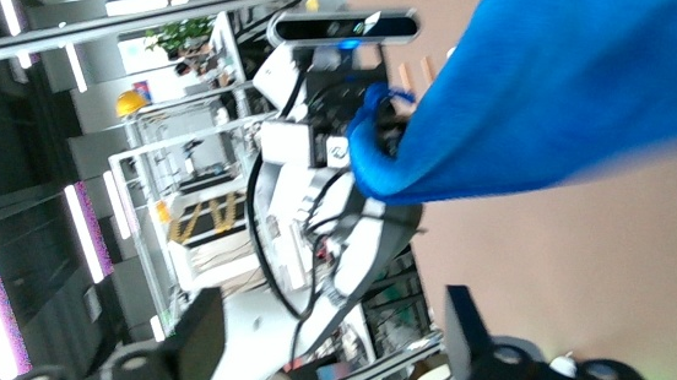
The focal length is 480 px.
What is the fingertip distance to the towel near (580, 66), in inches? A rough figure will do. Roughly 7 inches.
